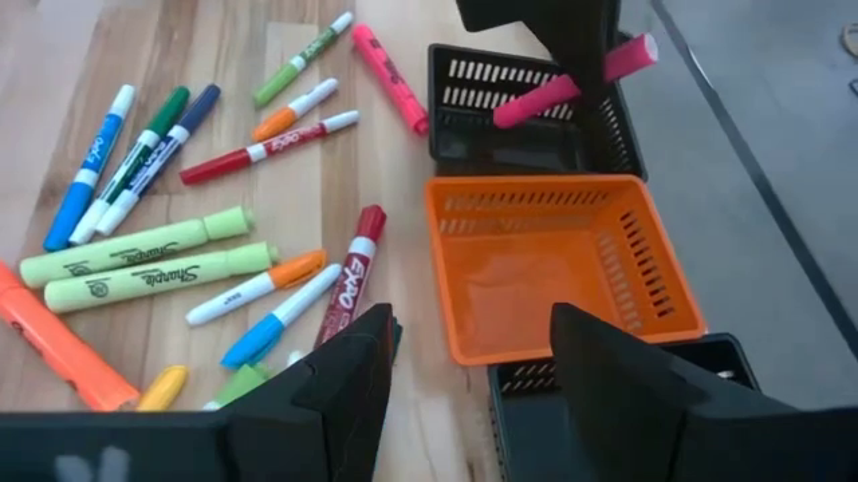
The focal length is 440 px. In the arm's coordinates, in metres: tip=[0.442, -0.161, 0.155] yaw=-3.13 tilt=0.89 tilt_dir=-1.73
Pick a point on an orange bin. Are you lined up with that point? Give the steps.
Orange bin: at (557, 269)
Where the gripper would land if lowered vertically: (388, 412)
Offset right in the picture ≈ 0.115 m
Offset up in the picture ≈ 0.100 m
Picture right, in the arm's axes = (cos(yaw), sin(yaw)) = (cos(-3.13), sin(-3.13)) = (-1.000, -0.012)
Picture up, in the arm's axes = (-sin(yaw), cos(yaw)) = (0.012, -1.000)
Move = offset right × picture right + offset up × picture up = 0.115 × (-1.000, -0.012) + 0.100 × (0.012, -1.000) = (-0.114, -0.101) m
Goal = tip + move = (0.442, -0.161) + (-0.114, -0.101) = (0.328, -0.262) m
Length of the move = √((-0.114)² + (-0.101)²) = 0.152 m
Lined up (within 0.02 m)? 0.152 ≥ 0.02, so no
